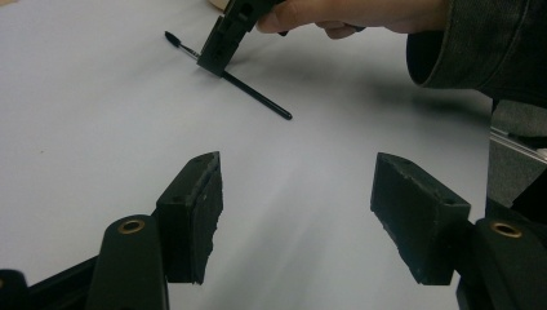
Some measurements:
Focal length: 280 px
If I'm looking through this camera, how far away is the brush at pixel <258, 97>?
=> 255 millimeters
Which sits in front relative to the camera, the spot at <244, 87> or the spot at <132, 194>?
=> the spot at <132, 194>
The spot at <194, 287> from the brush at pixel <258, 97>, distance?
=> 163 millimeters
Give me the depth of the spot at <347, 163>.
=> 229 millimeters
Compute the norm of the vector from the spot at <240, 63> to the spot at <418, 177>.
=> 240 millimeters
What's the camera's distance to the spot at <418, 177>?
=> 82 millimeters
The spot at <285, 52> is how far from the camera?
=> 308 millimeters
